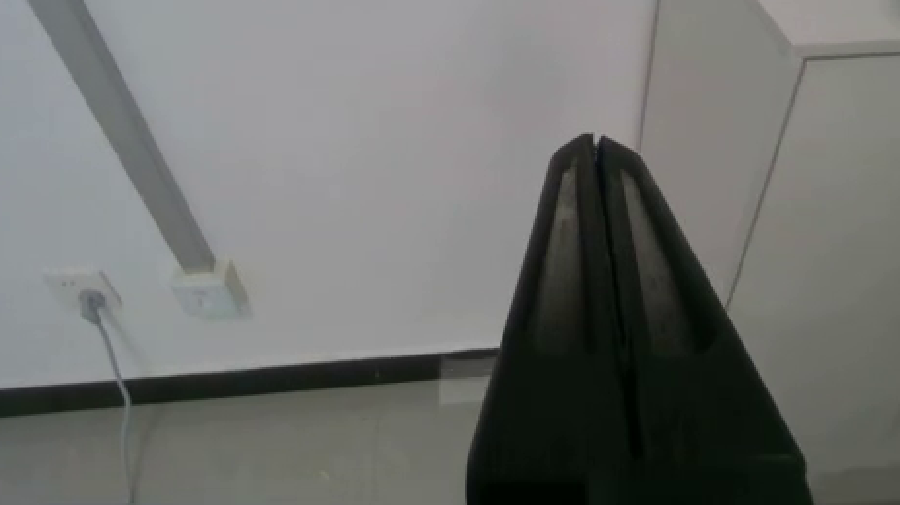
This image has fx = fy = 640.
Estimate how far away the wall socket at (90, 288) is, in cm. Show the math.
Actual size ≈ 7.0 cm
Edges: (52, 290), (112, 287)
Size in the image = √((112 − 52)² + (290 − 287)²) = 60 px
Distance = focal length × actual size ÷ size in the image = 640 × 7.0 ÷ 60 = 74.7 cm
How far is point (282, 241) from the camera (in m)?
0.763
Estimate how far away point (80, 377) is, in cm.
90.2
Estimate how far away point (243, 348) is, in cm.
88.8
